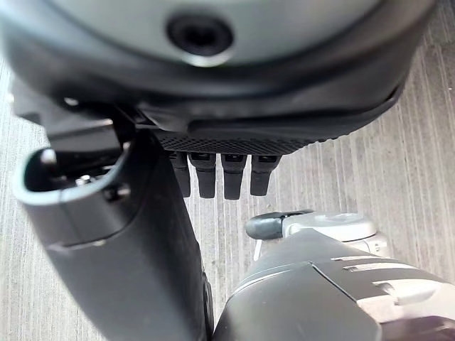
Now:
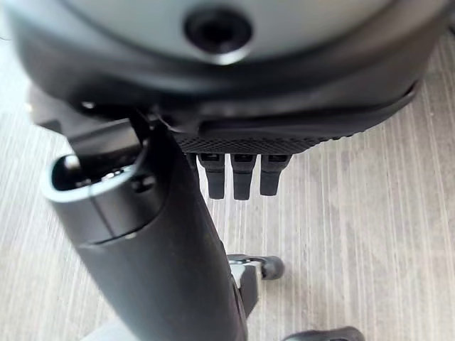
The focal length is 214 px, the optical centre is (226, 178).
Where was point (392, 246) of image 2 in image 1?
[413, 234]
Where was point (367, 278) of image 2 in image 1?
hidden
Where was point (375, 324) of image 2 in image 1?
hidden
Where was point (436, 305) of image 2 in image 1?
out of view
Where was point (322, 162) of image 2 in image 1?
[335, 151]
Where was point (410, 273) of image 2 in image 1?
[432, 260]
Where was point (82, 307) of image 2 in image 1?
hidden
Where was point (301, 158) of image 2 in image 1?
[311, 148]
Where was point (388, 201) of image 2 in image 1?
[407, 188]
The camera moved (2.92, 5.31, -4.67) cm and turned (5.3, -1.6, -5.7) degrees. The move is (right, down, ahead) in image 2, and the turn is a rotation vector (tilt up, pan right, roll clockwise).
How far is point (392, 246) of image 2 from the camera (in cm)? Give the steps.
Same point in image 1: (413, 234)
Lens distortion: small
With the camera's turn undone = (413, 234) rotated by (-5.3, 1.6, 5.7) degrees = (423, 277)
Disparity in x = 423 - 392 = 31 px
Pixels from centre = 423 - 226 = 197 px
Depth = (focal length * move right - pixels from centre * move ahead) / disparity = (214 * 2.92 - 197 * (-4.67)) / 31 = (624.88 - (-919.99)) / 31 = 1544.87 / 31 = 49.8 cm
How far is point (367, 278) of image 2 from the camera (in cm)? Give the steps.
Same point in image 1: hidden, so can't triangulate
Estimated depth: about 50.0 cm
